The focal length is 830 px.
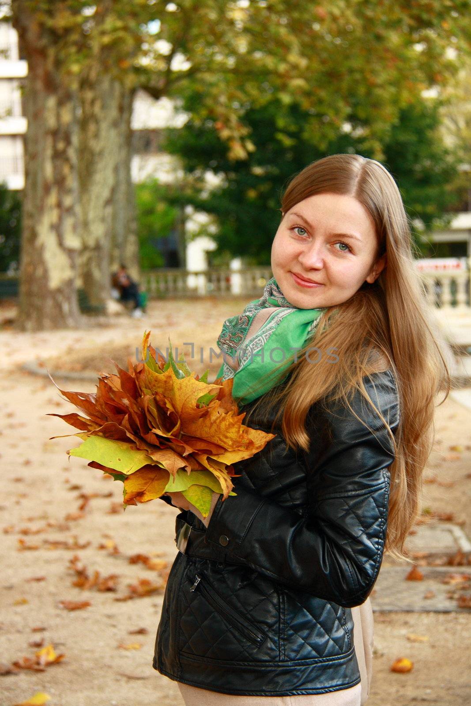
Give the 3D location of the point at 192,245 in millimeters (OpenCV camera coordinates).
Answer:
(-2811, -7086, 54219)

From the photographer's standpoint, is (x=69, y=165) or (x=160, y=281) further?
(x=160, y=281)

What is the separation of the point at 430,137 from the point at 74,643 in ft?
97.4

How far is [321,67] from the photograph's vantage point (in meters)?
18.8

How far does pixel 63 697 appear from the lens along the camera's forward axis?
3.68 meters

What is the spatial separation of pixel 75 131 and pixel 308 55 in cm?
535

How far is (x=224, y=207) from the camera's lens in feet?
102

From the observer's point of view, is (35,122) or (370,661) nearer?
(370,661)

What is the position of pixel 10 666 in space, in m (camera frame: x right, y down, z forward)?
(-1.08, 1.50, 3.95)

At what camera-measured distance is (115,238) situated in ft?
87.2

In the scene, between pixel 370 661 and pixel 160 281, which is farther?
pixel 160 281

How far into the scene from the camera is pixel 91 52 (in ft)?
50.8

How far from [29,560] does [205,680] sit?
12.7 feet

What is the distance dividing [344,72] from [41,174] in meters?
7.38

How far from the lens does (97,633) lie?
14.3 feet

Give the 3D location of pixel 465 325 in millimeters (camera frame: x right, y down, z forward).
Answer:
(4608, -544, 16547)

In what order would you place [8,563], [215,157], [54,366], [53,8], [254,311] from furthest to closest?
1. [215,157]
2. [53,8]
3. [54,366]
4. [8,563]
5. [254,311]

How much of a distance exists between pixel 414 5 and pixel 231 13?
11.8ft

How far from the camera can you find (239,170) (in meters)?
31.6

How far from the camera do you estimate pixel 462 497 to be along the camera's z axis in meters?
6.56

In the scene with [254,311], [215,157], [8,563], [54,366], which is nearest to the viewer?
[254,311]

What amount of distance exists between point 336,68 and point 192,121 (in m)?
11.4

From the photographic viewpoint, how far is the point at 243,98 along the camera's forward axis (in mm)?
16938
